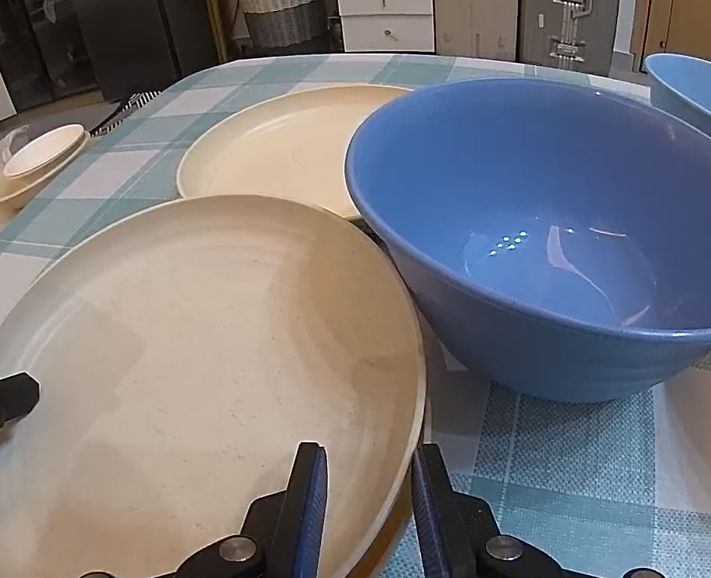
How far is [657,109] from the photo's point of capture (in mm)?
188

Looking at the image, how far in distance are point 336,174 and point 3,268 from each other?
27.8 centimetres

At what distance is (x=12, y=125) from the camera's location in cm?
232.5

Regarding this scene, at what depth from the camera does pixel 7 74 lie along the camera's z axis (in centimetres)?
215.2

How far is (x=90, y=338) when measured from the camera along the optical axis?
196mm

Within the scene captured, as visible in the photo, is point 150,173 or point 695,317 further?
point 150,173

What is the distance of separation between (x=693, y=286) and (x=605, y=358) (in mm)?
105

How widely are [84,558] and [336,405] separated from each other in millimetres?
114

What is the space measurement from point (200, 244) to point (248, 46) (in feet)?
7.086

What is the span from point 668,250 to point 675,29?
2.368 meters

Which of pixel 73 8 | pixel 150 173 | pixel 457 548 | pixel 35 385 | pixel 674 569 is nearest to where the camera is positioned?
pixel 457 548

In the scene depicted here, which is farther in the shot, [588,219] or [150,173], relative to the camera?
[150,173]

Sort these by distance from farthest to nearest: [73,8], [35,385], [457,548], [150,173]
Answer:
[73,8] → [150,173] → [35,385] → [457,548]

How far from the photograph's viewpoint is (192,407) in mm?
177

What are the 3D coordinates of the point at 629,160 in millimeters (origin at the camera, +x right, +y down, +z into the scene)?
(135, -68, 204)

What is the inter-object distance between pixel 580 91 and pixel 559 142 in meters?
0.031

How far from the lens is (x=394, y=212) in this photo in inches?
7.12

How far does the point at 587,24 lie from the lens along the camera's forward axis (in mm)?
1398

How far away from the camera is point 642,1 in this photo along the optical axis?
63.93 inches

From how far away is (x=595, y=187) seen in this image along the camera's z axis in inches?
8.58

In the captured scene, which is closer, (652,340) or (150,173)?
(652,340)

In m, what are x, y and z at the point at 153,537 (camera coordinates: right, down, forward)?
(-0.072, 0.085, 0.139)

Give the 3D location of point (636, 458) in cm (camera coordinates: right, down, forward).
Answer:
(11.3, 6.5, 15.6)
